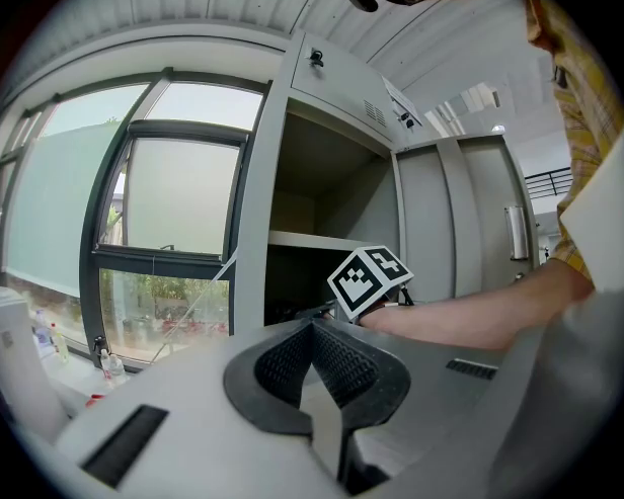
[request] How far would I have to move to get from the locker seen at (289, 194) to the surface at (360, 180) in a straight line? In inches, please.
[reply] 12.3 in
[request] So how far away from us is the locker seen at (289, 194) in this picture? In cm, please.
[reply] 61.8 cm
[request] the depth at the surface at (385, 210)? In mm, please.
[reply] 334 mm
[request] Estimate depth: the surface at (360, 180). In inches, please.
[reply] 16.4 in
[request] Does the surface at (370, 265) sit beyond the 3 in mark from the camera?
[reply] yes
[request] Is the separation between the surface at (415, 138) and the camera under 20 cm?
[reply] no
